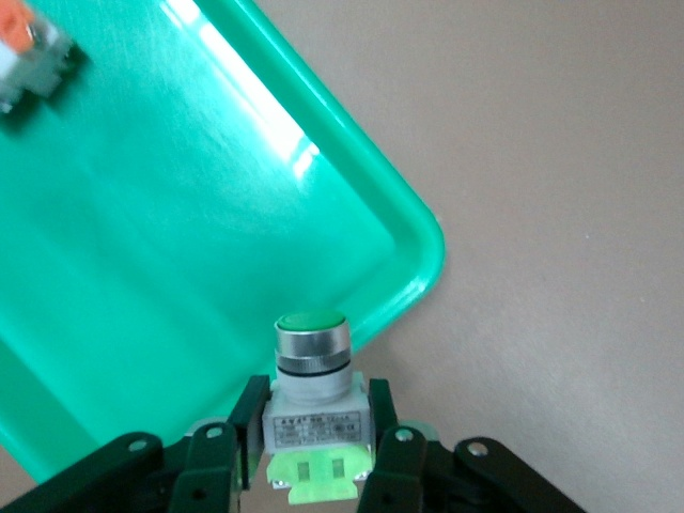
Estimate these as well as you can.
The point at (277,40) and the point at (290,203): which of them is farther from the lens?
the point at (290,203)
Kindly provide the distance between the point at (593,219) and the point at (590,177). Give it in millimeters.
about 23 mm
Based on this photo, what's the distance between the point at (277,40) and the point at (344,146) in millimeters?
about 60 mm
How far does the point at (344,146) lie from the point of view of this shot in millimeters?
about 209 mm
